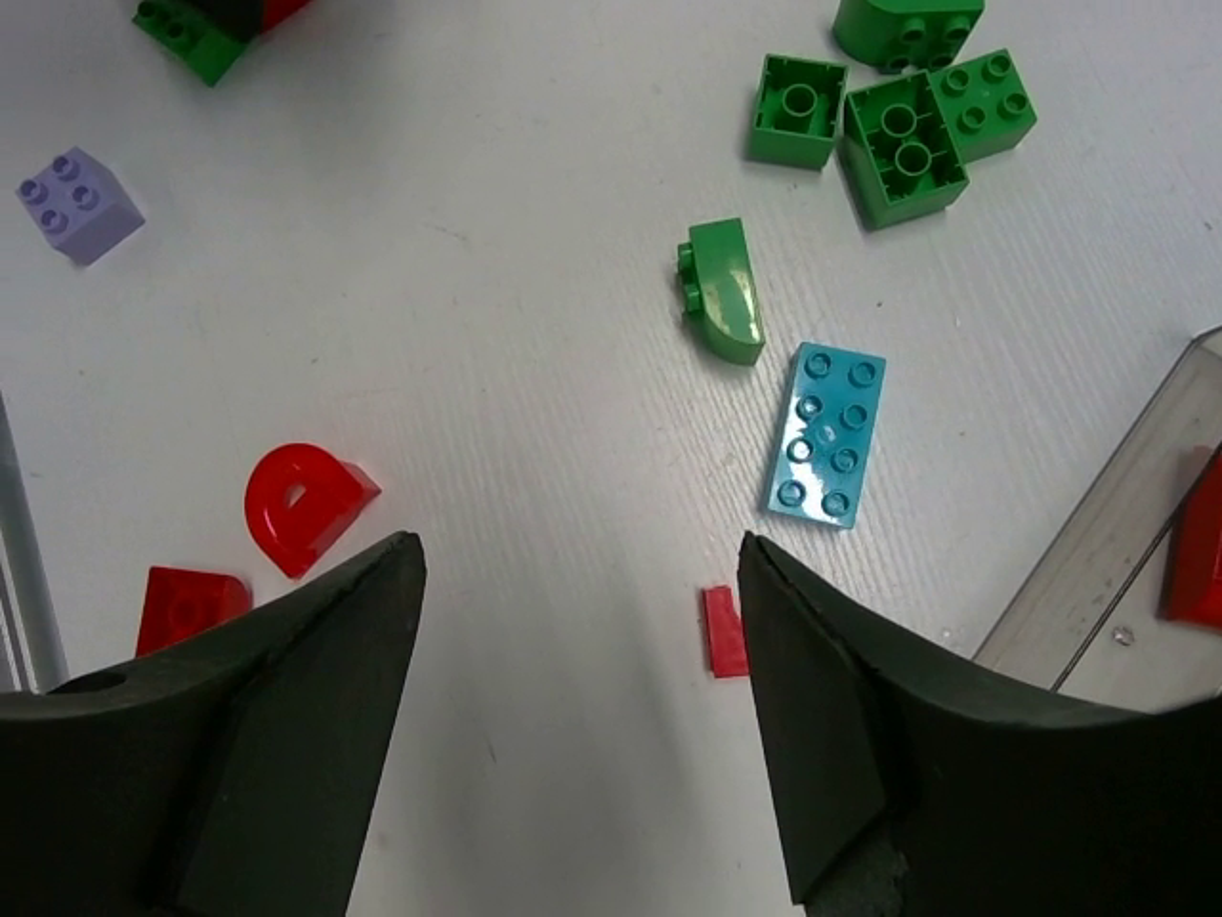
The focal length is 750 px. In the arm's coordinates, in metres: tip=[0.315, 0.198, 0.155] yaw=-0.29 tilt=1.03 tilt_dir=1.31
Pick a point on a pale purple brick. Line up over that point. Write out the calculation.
Pale purple brick: pixel (73, 199)
Going straight down, the gripper lands at: (613, 566)
Error right in the image ≈ -0.216 m
Error up in the image ≈ 0.144 m
Image right, in the arm's axes = (cos(yaw), sin(yaw)) = (cos(-0.29), sin(-0.29)) = (0.958, -0.286)
Image up, in the arm's axes = (-sin(yaw), cos(yaw)) = (0.286, 0.958)
Move = error right × image right + error up × image up = -0.216 × (0.958, -0.286) + 0.144 × (0.286, 0.958) = (-0.166, 0.200) m
Target = tip + move = (0.315, 0.198) + (-0.166, 0.200) = (0.149, 0.398) m
Length of the move = √((-0.166)² + 0.200²) = 0.260 m
Lined up to begin with (within 0.02 m)? 0.260 ≥ 0.02, so no
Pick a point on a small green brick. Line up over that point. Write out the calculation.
Small green brick: pixel (799, 96)
Going straight down, the gripper lands at: (613, 566)
Error right in the image ≈ 0.072 m
Error up in the image ≈ 0.178 m
Image right, in the arm's axes = (cos(yaw), sin(yaw)) = (cos(-0.29), sin(-0.29)) = (0.958, -0.286)
Image up, in the arm's axes = (-sin(yaw), cos(yaw)) = (0.286, 0.958)
Move = error right × image right + error up × image up = 0.072 × (0.958, -0.286) + 0.178 × (0.286, 0.958) = (0.120, 0.150) m
Target = tip + move = (0.315, 0.198) + (0.120, 0.150) = (0.435, 0.348) m
Length of the move = √(0.120² + 0.150²) = 0.192 m
Lined up to begin with (within 0.02 m)? 0.192 ≥ 0.02, so no
